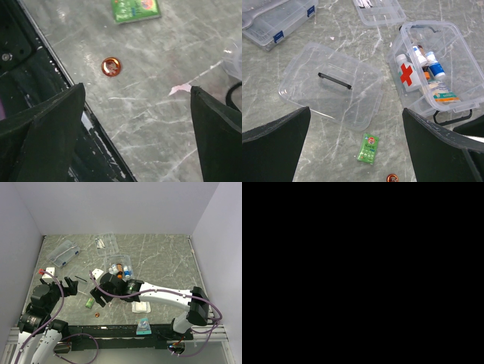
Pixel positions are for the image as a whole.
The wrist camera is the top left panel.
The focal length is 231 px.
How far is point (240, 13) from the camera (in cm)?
29.4
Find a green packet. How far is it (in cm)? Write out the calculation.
Location: (136, 6)
Edges: (112, 11), (157, 2)
Apparent size = sqrt((157 - 112)^2 + (11 - 2)^2) = 46 px
Actual size ≈ 5.8 cm
Depth = focal length * actual size / apparent size = 231 * 5.8 / 46 = 29.1 cm
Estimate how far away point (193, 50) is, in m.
0.302
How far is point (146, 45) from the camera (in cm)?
30.9
